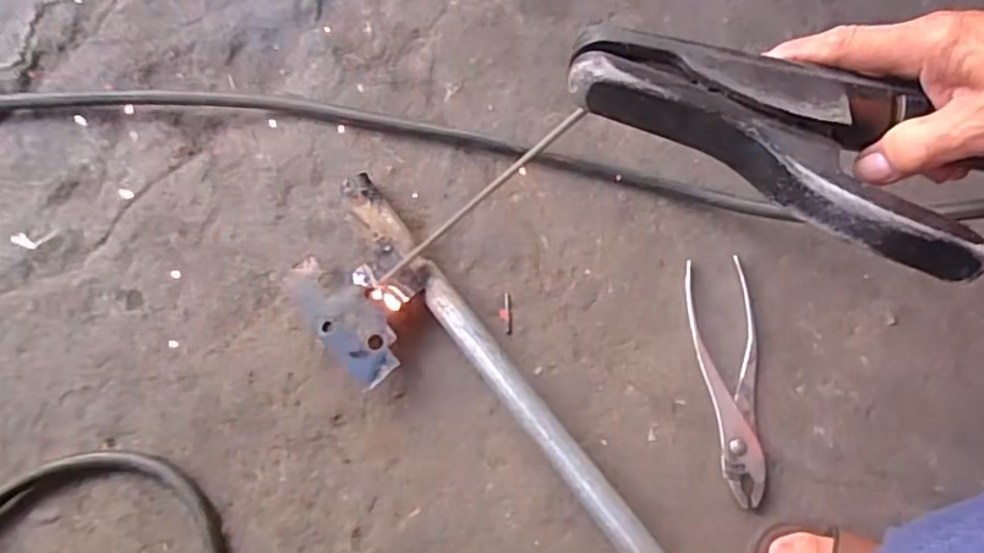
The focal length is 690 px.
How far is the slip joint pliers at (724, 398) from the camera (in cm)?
54.3
